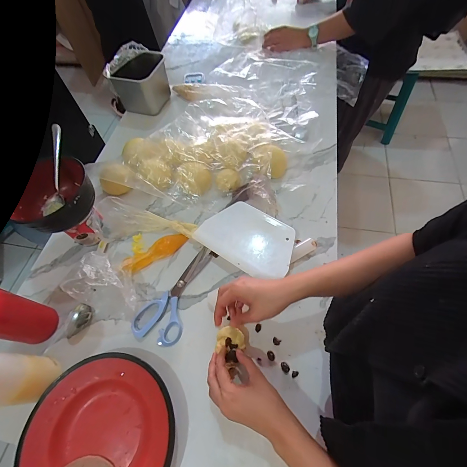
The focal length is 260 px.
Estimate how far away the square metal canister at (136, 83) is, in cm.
71.4
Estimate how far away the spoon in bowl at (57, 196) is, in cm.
47.1
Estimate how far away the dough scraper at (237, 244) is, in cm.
50.1
